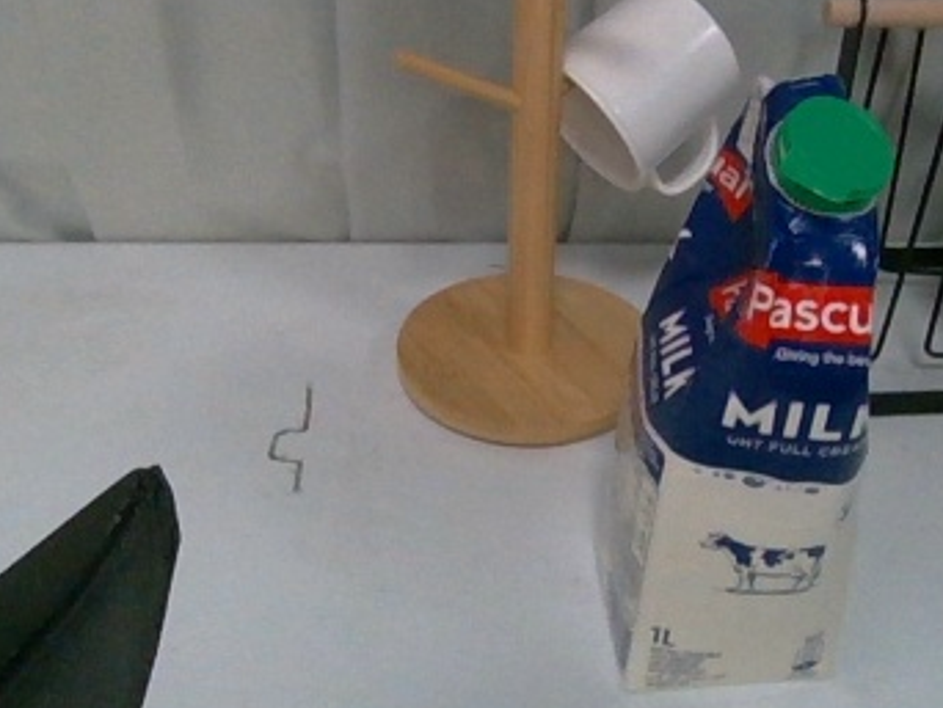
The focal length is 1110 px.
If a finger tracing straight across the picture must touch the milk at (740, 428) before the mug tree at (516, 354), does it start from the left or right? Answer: right
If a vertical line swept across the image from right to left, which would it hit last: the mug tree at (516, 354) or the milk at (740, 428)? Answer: the mug tree
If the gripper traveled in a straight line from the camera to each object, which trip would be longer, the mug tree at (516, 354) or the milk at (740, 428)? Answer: the mug tree
